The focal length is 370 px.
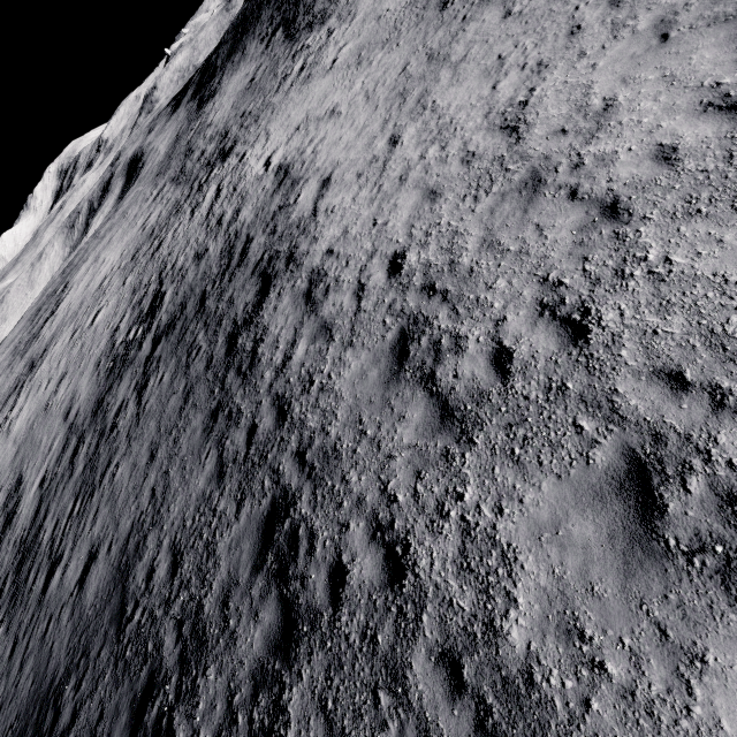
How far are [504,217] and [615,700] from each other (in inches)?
274

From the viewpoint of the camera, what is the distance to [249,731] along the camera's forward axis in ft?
17.6

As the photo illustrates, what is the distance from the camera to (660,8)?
24.8 ft

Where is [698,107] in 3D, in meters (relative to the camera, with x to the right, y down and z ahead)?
(5.21, -4.12, 5.82)

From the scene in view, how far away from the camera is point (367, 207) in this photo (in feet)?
33.8

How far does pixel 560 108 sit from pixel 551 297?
503 centimetres

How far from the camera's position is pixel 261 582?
6.44 meters

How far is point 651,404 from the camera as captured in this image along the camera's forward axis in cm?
419

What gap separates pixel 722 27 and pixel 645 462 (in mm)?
7958

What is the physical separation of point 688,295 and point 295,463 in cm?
659

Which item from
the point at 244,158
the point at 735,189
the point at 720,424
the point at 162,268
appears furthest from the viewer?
the point at 244,158

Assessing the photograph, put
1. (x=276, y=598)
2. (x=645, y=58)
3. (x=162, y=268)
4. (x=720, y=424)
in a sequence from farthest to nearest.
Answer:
(x=162, y=268)
(x=645, y=58)
(x=276, y=598)
(x=720, y=424)

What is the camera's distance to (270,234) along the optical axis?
1350 centimetres

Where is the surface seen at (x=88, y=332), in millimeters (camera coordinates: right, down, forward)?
(-17549, -2270, 23062)

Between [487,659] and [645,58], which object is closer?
[487,659]

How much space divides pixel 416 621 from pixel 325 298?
22.9 ft

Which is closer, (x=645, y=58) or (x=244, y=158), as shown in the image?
(x=645, y=58)

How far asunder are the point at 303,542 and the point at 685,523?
16.9 ft

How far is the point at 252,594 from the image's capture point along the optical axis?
6.45 m

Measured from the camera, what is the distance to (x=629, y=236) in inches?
211

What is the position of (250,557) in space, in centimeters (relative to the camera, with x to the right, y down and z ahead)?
(-220, 353, 686)

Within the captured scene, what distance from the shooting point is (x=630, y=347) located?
15.1 feet
